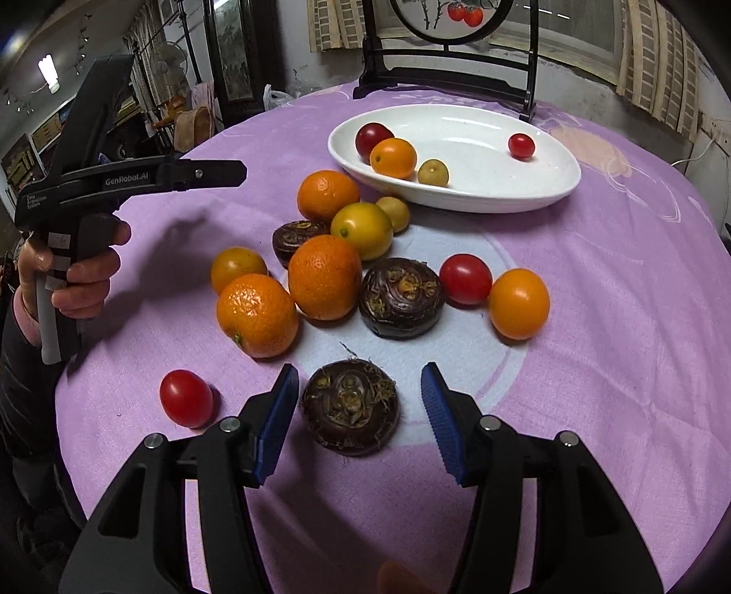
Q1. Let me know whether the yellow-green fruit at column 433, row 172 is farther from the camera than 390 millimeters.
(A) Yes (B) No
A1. B

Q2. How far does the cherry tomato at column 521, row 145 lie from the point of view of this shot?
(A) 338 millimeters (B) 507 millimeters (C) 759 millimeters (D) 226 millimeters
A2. D

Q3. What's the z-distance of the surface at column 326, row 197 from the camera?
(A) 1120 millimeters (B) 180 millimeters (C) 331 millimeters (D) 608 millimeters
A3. B

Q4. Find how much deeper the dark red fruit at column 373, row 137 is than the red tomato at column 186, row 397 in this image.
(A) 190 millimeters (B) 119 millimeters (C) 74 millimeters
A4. B

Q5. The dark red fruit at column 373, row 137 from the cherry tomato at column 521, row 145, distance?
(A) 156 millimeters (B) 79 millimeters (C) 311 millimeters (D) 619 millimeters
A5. A

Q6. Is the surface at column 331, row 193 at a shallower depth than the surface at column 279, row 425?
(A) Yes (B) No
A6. B

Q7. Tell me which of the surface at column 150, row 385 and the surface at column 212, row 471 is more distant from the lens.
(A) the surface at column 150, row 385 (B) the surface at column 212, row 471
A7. A

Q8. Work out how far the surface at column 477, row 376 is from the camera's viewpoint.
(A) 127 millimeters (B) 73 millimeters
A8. A

